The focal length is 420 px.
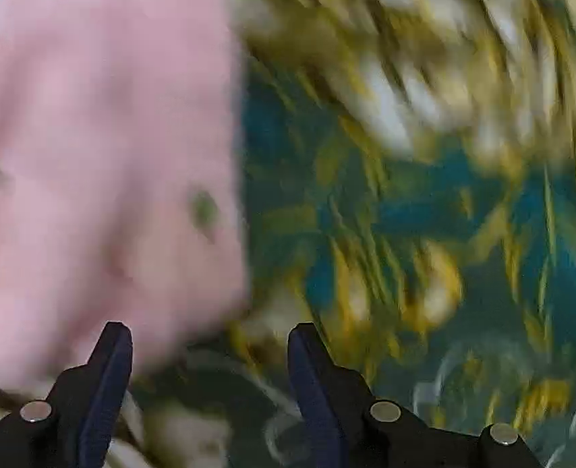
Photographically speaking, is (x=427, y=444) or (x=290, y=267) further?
(x=290, y=267)

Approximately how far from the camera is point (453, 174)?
0.644 feet

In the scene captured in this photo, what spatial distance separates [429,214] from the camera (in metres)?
0.20

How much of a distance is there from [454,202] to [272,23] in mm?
128

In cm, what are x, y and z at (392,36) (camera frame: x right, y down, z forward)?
(5.8, -10.0, 19.4)

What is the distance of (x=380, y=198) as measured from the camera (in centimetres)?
19.6

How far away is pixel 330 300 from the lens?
0.20 meters

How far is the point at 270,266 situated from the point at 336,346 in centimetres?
5.1

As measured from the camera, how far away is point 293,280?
0.641 feet

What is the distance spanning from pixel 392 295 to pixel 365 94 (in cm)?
9.7

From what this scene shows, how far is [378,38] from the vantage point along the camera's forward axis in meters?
0.19

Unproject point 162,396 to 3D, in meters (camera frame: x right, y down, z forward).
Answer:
(-0.061, 0.085, 0.195)

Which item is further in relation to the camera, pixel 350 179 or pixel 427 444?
pixel 350 179

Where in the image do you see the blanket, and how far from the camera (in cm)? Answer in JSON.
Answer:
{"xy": [467, 220], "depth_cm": 19.7}

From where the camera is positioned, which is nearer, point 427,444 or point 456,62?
point 427,444

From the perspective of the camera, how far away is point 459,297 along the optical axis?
19.7cm

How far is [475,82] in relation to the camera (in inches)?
7.72

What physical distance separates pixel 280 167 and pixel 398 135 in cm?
6.1
